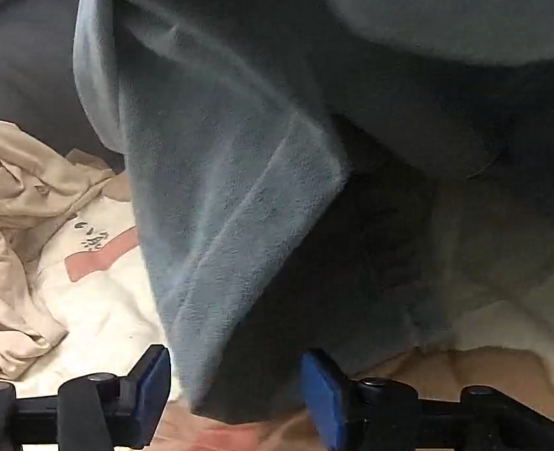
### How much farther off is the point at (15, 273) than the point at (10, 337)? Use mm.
51 millimeters.

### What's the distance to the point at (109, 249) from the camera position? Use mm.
390 millimeters.

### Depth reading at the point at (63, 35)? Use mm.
414 millimeters.

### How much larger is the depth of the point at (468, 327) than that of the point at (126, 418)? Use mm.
93 millimeters.

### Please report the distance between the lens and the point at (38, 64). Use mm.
420 millimeters.

